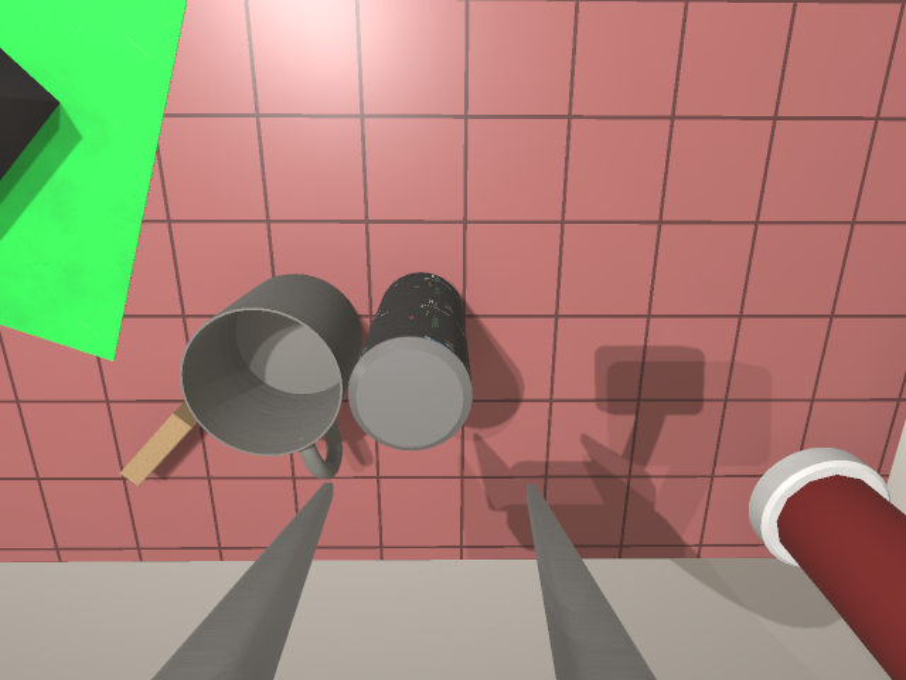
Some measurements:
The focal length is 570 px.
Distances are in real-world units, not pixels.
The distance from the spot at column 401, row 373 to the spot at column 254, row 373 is 176 millimetres.
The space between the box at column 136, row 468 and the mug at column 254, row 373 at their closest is 45 millimetres.
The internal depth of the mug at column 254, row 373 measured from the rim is 76 millimetres.
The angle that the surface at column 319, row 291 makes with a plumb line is 1°.
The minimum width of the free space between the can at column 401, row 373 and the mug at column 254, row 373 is 13 millimetres.
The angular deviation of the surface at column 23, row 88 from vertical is 0°.
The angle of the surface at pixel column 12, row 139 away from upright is 0°.
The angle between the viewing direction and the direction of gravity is 19°.
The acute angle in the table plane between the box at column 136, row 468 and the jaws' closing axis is 46°.
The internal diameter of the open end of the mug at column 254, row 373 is 80 millimetres.
